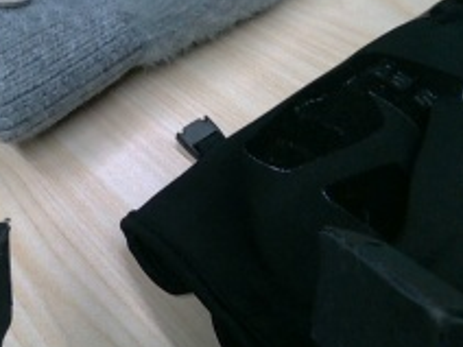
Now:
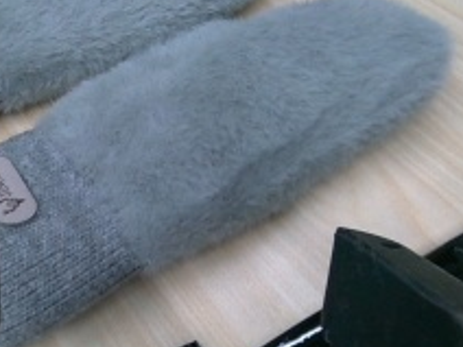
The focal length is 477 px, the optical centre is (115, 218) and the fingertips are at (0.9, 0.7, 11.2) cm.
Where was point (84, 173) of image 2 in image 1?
out of view
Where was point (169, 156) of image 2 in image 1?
out of view
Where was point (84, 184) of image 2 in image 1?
out of view
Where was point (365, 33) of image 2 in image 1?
out of view
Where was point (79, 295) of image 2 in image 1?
[84, 67]
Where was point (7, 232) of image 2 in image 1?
[4, 12]
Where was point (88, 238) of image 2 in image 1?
[87, 14]
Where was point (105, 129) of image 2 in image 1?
out of view
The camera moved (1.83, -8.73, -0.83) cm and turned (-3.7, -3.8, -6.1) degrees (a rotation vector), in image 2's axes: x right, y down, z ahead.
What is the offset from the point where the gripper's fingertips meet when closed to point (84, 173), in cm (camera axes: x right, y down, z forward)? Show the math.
Same point in image 1: out of view, so can't triangulate
Depth ≈ 18.2 cm
Right of the camera = (x - centre x) * depth / focal length = (84 - 115) * 18.2 / 477 = -1.2 cm
Down from the camera = (y - centre y) * depth / focal length = (173 - 218) * 18.2 / 477 = -1.7 cm
From the fingertips = (right, down, depth) - fingertips = (-1.2, -1.7, 18.2) - (0.9, 0.7, 11.2) = (-2.1, -2.4, 7.0) cm
Would closing now pinch that exact spot? no
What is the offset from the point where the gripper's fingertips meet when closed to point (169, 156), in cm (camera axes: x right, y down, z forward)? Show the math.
Same point in image 1: out of view, so can't triangulate
Depth ≈ 17.7 cm
Right of the camera = (x - centre x) * depth / focal length = (169 - 115) * 17.7 / 477 = 2.0 cm
Down from the camera = (y - centre y) * depth / focal length = (156 - 218) * 17.7 / 477 = -2.3 cm
From the fingertips = (right, down, depth) - fingertips = (2.0, -2.3, 17.7) - (0.9, 0.7, 11.2) = (1.1, -3.0, 6.5) cm
Would closing now pinch that exact spot? no
